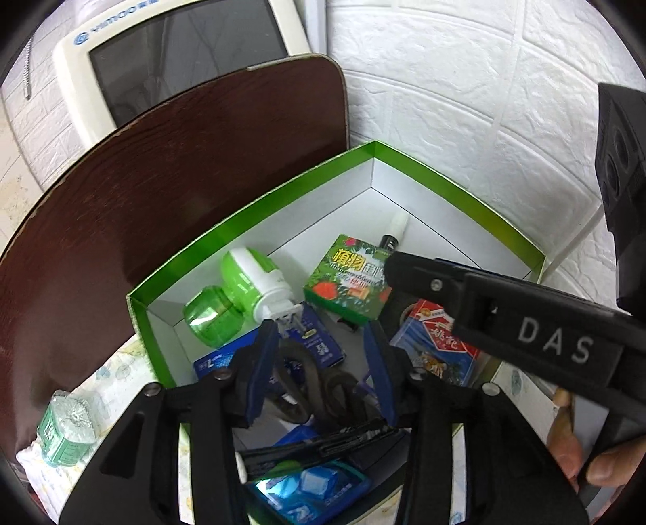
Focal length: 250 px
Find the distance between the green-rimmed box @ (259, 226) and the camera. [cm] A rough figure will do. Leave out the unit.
20
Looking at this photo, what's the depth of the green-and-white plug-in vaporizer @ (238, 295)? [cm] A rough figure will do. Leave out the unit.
16
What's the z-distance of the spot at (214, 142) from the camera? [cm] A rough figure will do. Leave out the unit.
14
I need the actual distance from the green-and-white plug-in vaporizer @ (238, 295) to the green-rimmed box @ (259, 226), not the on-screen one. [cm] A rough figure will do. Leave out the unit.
7
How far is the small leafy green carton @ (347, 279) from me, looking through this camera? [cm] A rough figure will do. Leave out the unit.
17
